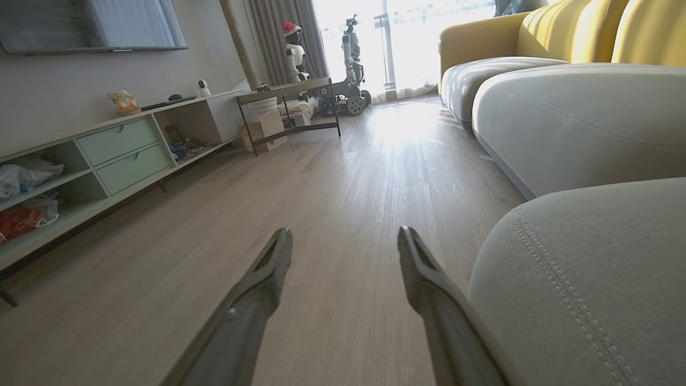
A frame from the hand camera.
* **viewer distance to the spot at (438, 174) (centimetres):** 118.8
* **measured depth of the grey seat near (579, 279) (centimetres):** 21.9
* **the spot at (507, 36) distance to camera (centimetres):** 208.5
